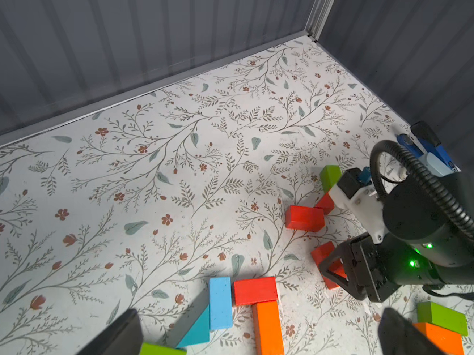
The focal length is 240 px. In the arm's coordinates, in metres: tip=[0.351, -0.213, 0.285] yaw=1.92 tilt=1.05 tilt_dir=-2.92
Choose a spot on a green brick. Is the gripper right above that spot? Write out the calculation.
Green brick: at (434, 314)
Spot straight below the gripper: (216, 339)
Offset right in the picture ≈ 0.325 m
Offset up in the picture ≈ 0.031 m
Picture right, in the arm's axes = (cos(yaw), sin(yaw)) = (cos(1.92), sin(1.92)) = (-0.342, 0.940)
Picture up, in the arm's axes = (-sin(yaw), cos(yaw)) = (-0.940, -0.342)
Move = offset right · picture right + offset up · picture up = 0.325 · (-0.342, 0.940) + 0.031 · (-0.940, -0.342) = (-0.140, 0.295) m
Goal = tip + move = (0.351, -0.213) + (-0.140, 0.295) = (0.211, 0.082) m
Distance to move = √((-0.140)² + 0.295²) = 0.327 m
Lined up (within 0.02 m)? 0.327 ≥ 0.02, so no
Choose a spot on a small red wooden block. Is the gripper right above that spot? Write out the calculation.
Small red wooden block: at (320, 252)
Spot straight below the gripper: (216, 339)
Offset right in the picture ≈ 0.152 m
Offset up in the picture ≈ 0.110 m
Picture right, in the arm's axes = (cos(yaw), sin(yaw)) = (cos(1.92), sin(1.92)) = (-0.342, 0.940)
Picture up, in the arm's axes = (-sin(yaw), cos(yaw)) = (-0.940, -0.342)
Move = offset right · picture right + offset up · picture up = 0.152 · (-0.342, 0.940) + 0.110 · (-0.940, -0.342) = (-0.155, 0.105) m
Goal = tip + move = (0.351, -0.213) + (-0.155, 0.105) = (0.196, -0.108) m
Distance to move = √((-0.155)² + 0.105²) = 0.187 m
Lined up (within 0.02 m)? 0.187 ≥ 0.02, so no
